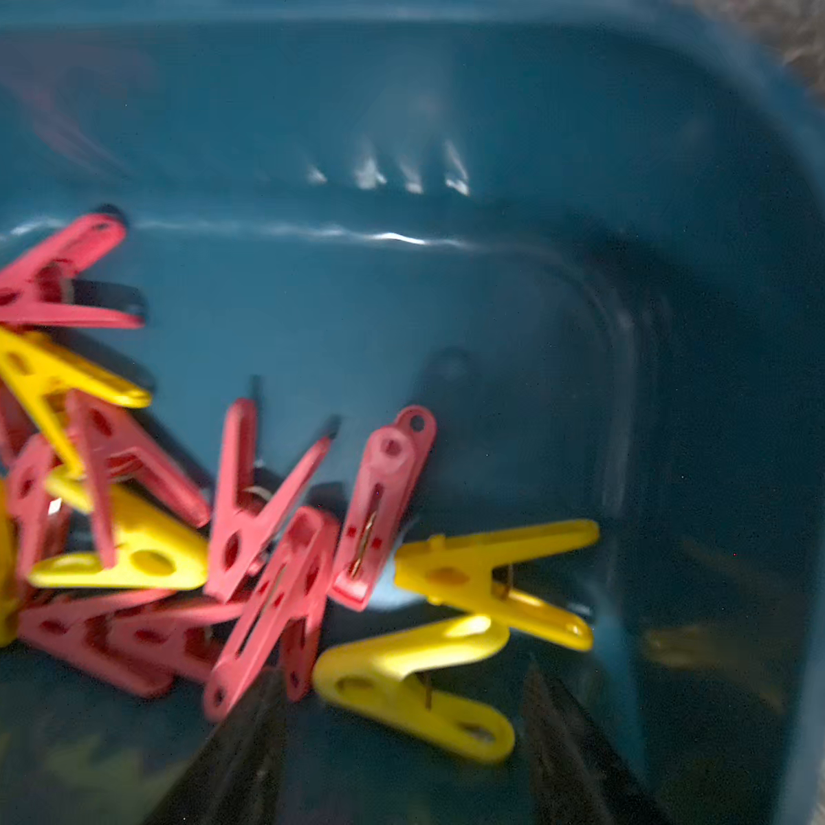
Measured from the camera, the farther of the yellow clothespin located at (364, 680) and the red clothespin located at (396, 451) is the yellow clothespin.
